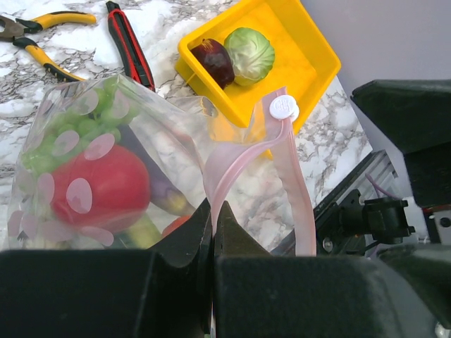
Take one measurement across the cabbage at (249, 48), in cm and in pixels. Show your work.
Physical span ≈ 9.3 cm
Edges: (243, 27), (259, 80)
Span in the image = sqrt((259 - 243)^2 + (80 - 27)^2) = 55 px
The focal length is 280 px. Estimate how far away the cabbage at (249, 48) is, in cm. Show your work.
Depth = focal length * physical span / span in the image = 280 * 9.3 / 55 = 47.3 cm
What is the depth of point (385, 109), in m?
0.143
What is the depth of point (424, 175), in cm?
16.8
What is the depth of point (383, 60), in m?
0.698
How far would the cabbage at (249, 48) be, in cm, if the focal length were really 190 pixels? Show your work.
Depth = focal length * physical span / span in the image = 190 * 9.3 / 55 = 32.1 cm
